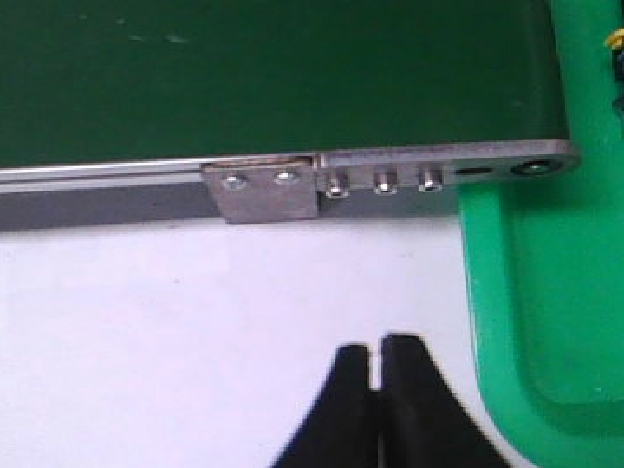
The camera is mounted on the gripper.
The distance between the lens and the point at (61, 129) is 9.9 inches.
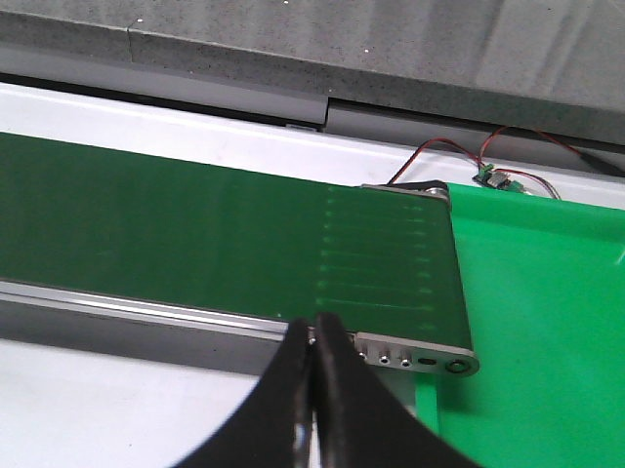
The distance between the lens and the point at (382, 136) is 23.1 inches.
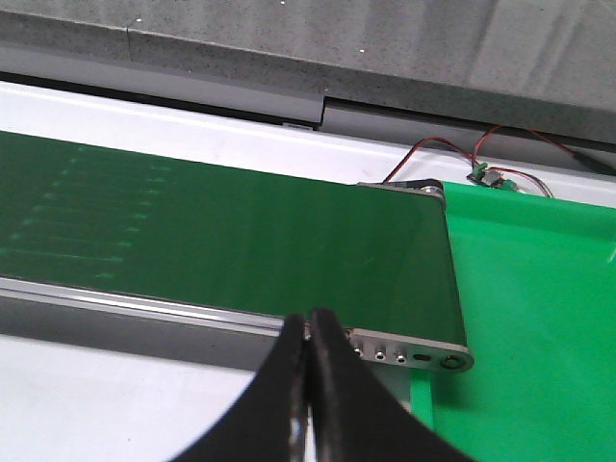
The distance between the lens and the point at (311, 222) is 14.7 inches.
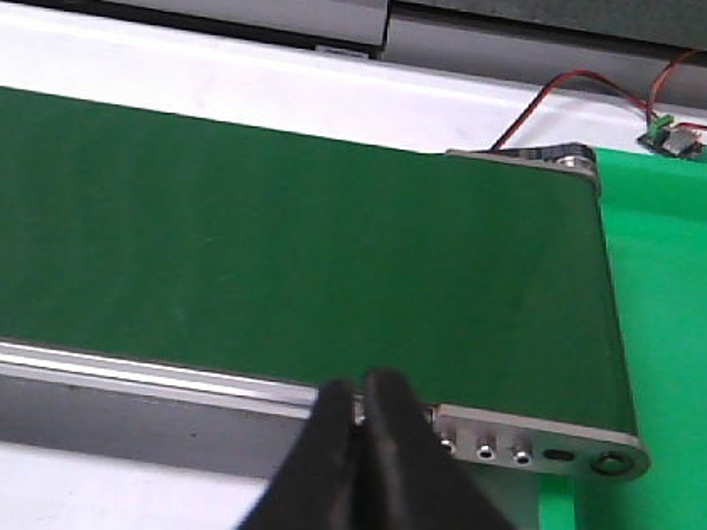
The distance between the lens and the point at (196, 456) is 14.0 inches.
